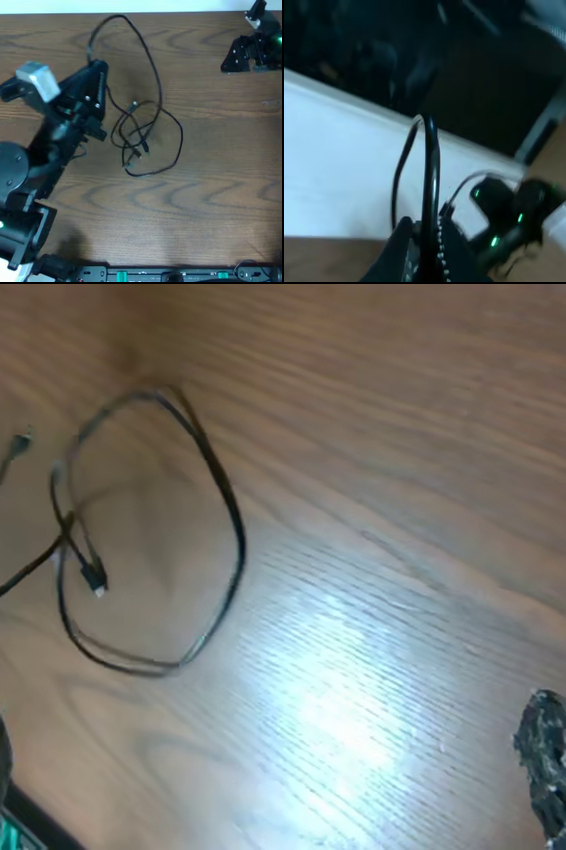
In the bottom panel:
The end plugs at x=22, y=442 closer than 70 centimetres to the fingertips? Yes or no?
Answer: Yes
